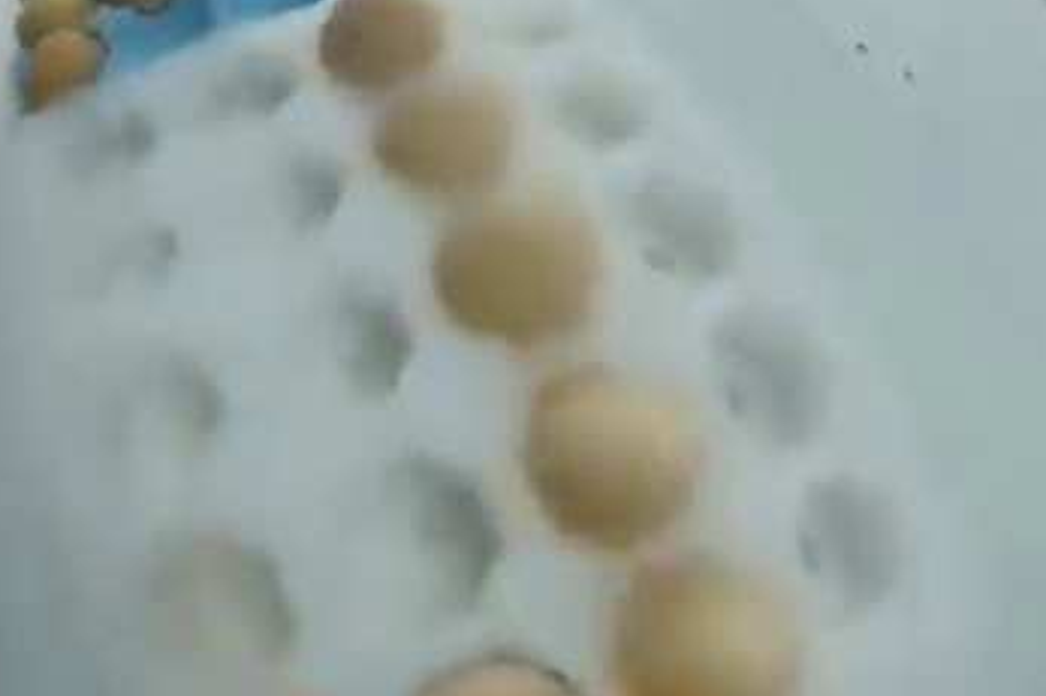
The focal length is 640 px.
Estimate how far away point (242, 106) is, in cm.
17.6
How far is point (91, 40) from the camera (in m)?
0.174
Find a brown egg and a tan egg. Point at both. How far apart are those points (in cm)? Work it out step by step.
Brown egg: pixel (613, 441), depth ~ 13.8 cm
Tan egg: pixel (706, 649), depth ~ 12.7 cm
Difference in the image plane ~ 5.0 cm
Depth difference = 13.8 - 12.7 = 1.1 cm
Straight-line distance = sqrt(difference in the image plane**2 + depth difference**2) = sqrt(5.0**2 + 1.1**2) = 5.1 cm
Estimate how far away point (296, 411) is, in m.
0.148
